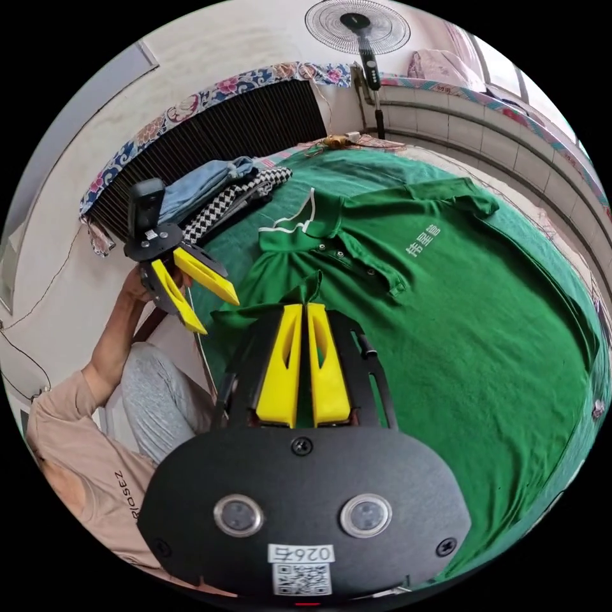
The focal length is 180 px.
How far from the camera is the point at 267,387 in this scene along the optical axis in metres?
0.07

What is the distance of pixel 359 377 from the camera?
0.07 metres

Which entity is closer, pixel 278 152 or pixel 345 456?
pixel 345 456

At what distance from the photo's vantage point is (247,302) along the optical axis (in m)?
0.31

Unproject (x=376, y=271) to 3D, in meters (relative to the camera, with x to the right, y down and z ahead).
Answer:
(0.104, -0.055, 0.256)

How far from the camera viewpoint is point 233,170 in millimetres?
356

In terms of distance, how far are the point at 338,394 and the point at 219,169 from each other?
566mm

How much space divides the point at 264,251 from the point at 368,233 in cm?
20.6

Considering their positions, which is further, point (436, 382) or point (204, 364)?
point (204, 364)

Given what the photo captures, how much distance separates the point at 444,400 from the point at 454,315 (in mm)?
118

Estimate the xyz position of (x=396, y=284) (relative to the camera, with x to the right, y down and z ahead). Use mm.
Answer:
(133, -35, 248)

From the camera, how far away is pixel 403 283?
0.809ft

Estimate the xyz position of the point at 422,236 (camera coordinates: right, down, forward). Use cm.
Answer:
(20.9, -12.9, 27.3)

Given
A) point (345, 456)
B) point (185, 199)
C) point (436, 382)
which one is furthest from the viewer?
point (185, 199)

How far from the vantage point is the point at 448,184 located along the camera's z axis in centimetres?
30.2

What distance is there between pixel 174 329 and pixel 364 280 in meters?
1.37

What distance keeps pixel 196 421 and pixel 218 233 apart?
532 millimetres

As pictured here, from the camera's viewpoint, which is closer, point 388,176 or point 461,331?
point 461,331

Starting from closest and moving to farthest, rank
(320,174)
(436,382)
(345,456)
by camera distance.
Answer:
(345,456), (436,382), (320,174)

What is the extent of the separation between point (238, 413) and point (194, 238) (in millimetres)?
514

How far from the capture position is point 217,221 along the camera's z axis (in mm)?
448

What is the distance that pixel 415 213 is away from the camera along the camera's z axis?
29.9cm

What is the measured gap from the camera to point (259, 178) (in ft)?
1.43
